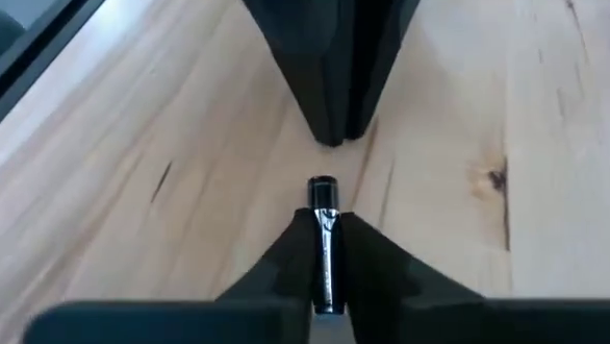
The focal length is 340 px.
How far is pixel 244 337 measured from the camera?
3.4 centimetres

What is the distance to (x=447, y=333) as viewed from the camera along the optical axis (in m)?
0.04

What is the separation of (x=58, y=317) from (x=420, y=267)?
6.2 cm

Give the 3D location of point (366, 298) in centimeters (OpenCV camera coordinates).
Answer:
(1.4, 2.9, 7.6)

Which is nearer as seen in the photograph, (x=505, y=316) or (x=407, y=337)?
(x=505, y=316)

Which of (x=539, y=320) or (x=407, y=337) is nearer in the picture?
(x=539, y=320)

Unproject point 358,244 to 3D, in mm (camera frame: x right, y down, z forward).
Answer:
(13, 18, 85)

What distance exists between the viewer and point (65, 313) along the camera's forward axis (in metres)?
0.03

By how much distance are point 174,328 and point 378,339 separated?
5.0 cm

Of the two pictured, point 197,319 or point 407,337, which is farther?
point 407,337

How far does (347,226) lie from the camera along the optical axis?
0.10 meters

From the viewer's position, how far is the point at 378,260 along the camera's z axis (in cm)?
7.5

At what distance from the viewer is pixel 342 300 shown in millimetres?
92

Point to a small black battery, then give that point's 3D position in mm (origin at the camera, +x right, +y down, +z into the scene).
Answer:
(322,239), at (5, 19, 95)

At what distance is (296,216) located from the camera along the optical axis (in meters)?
0.11

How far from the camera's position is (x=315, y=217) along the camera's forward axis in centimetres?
10.0

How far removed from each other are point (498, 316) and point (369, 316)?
0.143 ft
